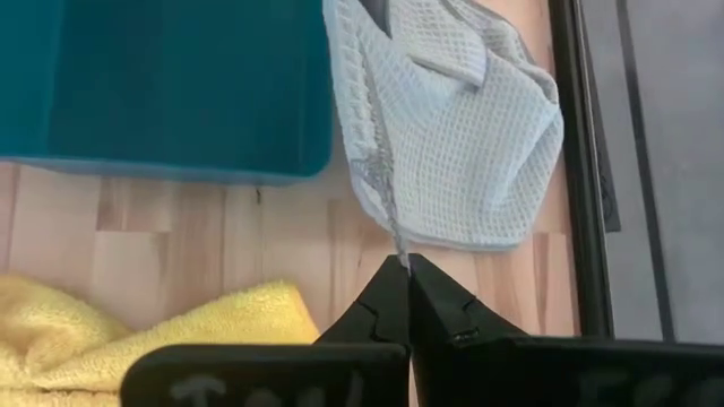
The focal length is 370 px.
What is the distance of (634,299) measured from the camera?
4.996 feet

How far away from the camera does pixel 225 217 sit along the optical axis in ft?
0.87

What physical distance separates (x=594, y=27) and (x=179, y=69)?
2008 mm

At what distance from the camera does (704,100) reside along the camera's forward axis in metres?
1.88

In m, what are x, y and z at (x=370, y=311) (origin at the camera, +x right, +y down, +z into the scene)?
(0.001, 0.020, 0.069)

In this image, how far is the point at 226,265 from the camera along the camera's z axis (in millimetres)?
262

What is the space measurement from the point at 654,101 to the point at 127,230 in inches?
87.92

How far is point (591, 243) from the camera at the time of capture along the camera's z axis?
0.35 meters

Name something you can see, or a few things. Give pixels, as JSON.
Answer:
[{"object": "table", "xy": [453, 280]}]

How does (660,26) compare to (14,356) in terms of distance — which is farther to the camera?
(660,26)

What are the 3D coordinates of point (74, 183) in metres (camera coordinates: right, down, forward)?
(-0.193, -0.015, 0.239)

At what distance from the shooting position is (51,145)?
23.8cm

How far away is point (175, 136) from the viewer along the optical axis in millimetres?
263

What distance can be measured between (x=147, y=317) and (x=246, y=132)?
145 millimetres

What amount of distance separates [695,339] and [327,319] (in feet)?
6.67

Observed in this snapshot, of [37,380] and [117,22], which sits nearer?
[37,380]

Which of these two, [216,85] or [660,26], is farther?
[660,26]

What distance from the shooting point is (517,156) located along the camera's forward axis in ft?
1.09
